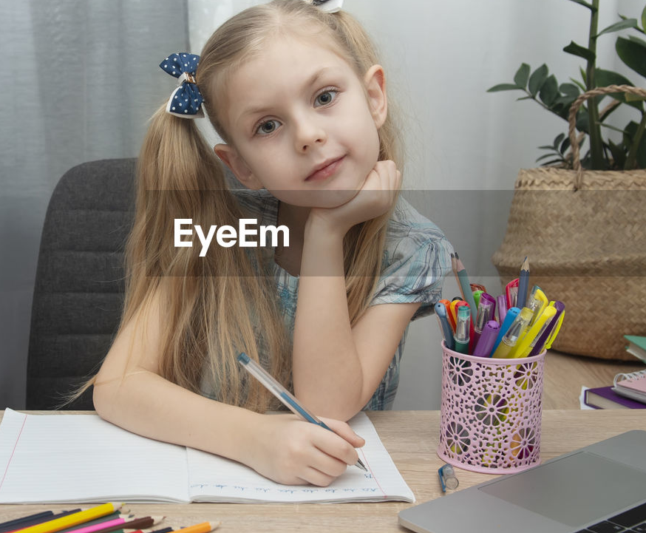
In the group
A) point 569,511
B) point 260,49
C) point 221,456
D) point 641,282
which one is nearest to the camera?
point 569,511

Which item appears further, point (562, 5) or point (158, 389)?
point (562, 5)

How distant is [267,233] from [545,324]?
1.55 ft

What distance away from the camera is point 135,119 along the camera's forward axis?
160 centimetres

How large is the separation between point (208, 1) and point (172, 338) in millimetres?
917

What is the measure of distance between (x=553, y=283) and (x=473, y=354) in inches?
26.3

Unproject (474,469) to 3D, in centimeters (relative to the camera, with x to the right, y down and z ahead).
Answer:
(13, 17, 72)

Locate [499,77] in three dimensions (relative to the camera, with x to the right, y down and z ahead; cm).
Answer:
(38, -41, 175)

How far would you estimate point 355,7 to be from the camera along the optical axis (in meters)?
1.69

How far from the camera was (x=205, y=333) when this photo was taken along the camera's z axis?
3.19 ft

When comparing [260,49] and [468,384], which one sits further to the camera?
[260,49]

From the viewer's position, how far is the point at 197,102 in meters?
0.91

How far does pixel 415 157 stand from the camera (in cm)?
170

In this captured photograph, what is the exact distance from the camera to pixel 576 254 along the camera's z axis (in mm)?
1313

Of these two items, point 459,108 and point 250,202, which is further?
point 459,108

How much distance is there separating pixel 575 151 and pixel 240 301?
63 centimetres

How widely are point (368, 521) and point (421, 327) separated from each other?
49.2 inches

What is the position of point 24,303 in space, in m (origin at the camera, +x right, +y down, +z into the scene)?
(-0.62, 0.08, 1.67)

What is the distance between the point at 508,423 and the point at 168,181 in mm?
492

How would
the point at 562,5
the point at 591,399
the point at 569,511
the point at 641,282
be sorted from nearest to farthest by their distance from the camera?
1. the point at 569,511
2. the point at 591,399
3. the point at 641,282
4. the point at 562,5

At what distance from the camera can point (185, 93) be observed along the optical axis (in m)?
0.90

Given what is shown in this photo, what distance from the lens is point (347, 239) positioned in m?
1.02

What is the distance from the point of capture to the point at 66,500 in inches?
24.7
